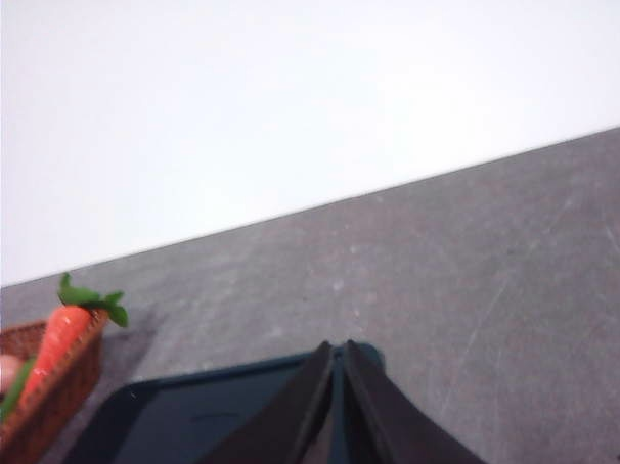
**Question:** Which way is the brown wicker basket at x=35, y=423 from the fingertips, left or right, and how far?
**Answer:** Left by 9.9 inches

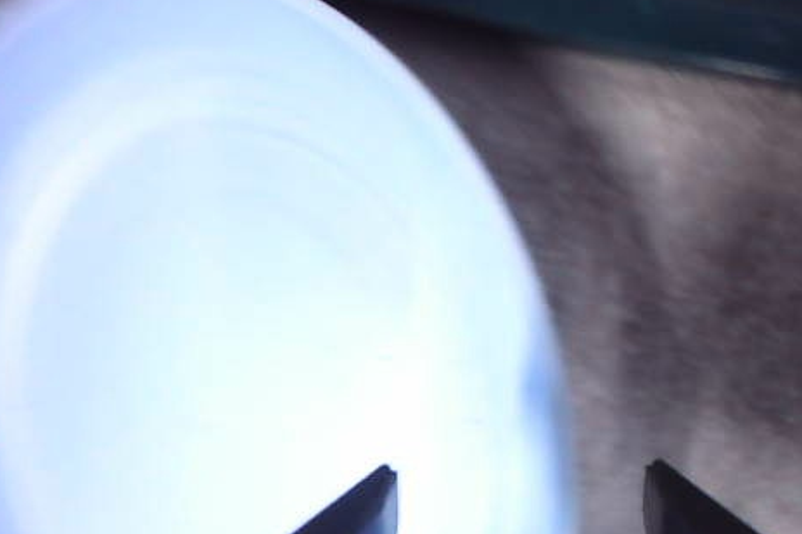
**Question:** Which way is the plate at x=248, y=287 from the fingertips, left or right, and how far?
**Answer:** Left by 2.4 inches

